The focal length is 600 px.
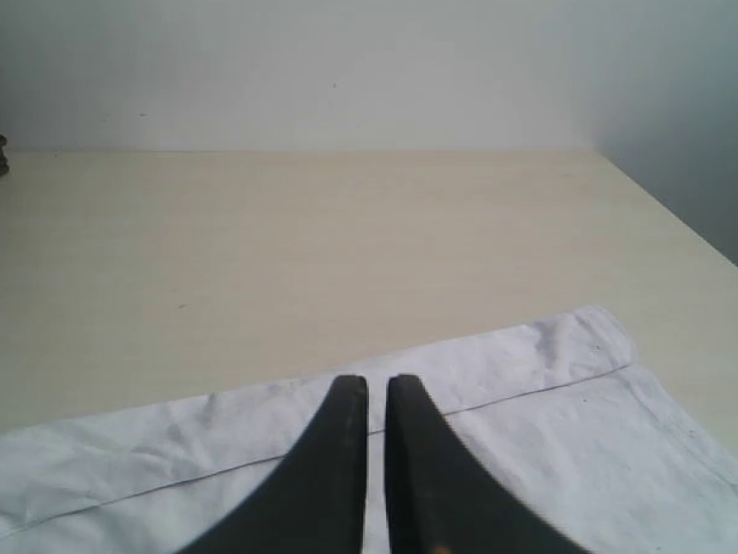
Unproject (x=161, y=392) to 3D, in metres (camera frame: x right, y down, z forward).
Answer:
(-0.123, 0.068, 0.363)

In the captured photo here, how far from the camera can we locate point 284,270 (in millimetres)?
485

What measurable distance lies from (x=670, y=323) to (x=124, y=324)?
39.4cm

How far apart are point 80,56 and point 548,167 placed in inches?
20.44

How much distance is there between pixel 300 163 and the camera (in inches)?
26.33

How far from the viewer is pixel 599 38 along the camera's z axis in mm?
647

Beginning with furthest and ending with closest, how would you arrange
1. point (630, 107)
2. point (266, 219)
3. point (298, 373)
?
point (630, 107)
point (266, 219)
point (298, 373)

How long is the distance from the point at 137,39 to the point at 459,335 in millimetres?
446

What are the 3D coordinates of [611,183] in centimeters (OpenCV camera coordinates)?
(27.2, -10.5, 66.9)

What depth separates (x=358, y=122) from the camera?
0.684 m

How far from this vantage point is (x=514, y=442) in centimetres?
34.6

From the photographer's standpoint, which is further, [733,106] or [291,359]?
[733,106]

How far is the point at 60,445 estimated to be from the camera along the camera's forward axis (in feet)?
1.071

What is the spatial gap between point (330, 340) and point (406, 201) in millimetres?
233

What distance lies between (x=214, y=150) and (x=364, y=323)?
357 mm

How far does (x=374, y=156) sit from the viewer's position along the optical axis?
27.53 inches

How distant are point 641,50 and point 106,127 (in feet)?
1.958

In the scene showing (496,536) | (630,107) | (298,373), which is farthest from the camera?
(630,107)

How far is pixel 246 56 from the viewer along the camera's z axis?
24.59 inches

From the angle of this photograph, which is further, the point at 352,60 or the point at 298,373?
the point at 352,60

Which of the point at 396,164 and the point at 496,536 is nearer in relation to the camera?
the point at 496,536

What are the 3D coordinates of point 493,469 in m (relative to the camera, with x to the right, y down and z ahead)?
(0.068, 0.104, 0.330)

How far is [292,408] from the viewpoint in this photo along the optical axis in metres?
0.358
